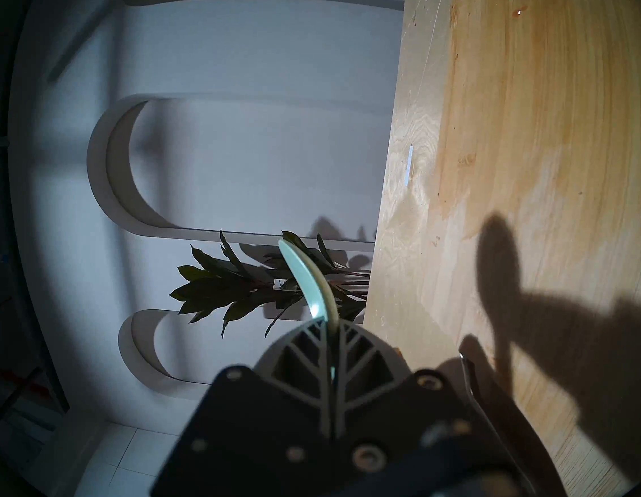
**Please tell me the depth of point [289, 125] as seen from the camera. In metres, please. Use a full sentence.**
Point [289, 125] has a depth from the camera of 1.56 m.

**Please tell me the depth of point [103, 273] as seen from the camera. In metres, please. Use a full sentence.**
Point [103, 273] has a depth from the camera of 1.65 m.

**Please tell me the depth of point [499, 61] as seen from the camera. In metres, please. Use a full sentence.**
Point [499, 61] has a depth from the camera of 0.12 m.

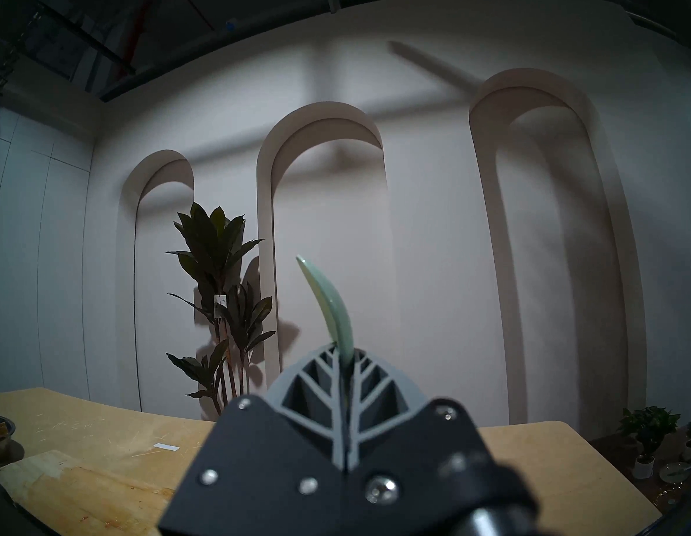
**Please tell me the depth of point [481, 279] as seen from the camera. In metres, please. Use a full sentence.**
Point [481, 279] has a depth from the camera of 1.40 m.

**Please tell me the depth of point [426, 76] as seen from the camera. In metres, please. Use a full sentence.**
Point [426, 76] has a depth from the camera of 1.59 m.

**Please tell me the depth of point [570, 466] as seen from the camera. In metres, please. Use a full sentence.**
Point [570, 466] has a depth from the camera of 0.22 m.

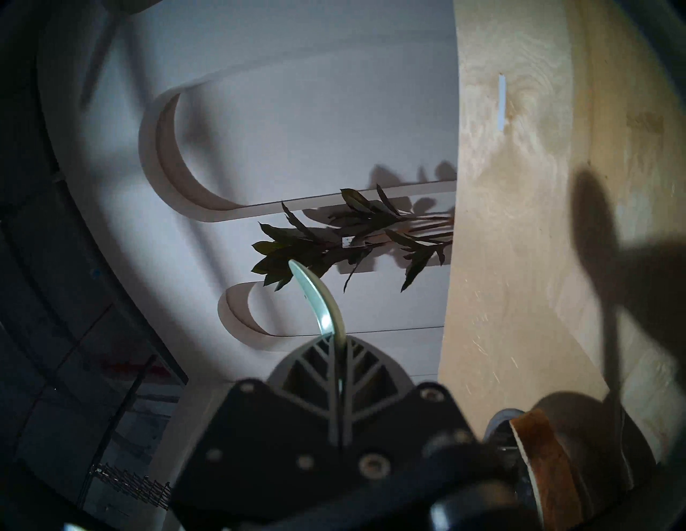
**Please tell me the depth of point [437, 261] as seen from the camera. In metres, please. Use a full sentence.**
Point [437, 261] has a depth from the camera of 1.67 m.

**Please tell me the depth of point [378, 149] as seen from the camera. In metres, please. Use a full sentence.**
Point [378, 149] has a depth from the camera of 1.49 m.

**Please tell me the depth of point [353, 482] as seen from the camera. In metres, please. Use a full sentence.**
Point [353, 482] has a depth from the camera of 0.05 m.

